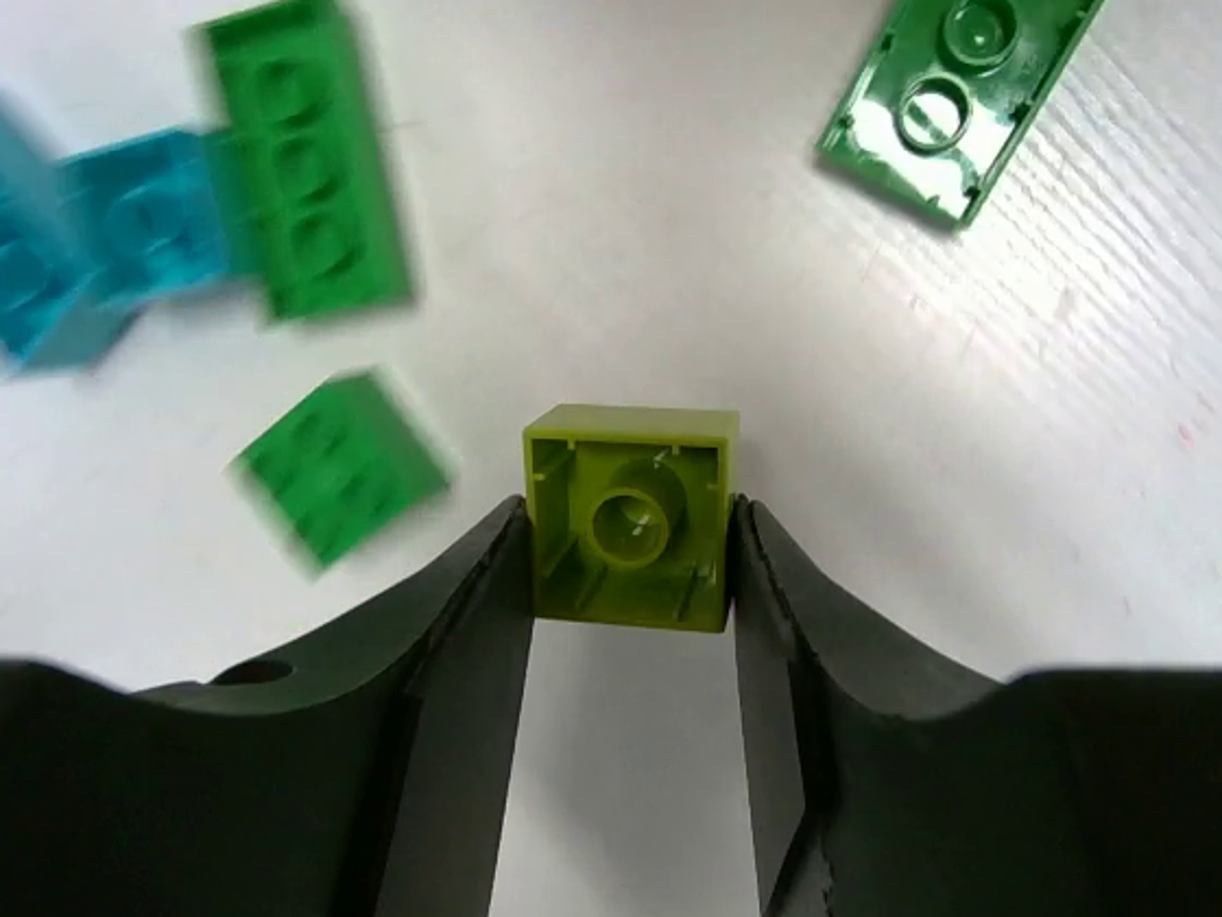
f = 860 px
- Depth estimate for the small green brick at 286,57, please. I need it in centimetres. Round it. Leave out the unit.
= 17
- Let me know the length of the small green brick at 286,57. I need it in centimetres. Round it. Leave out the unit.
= 6
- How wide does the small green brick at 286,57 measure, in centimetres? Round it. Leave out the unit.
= 3
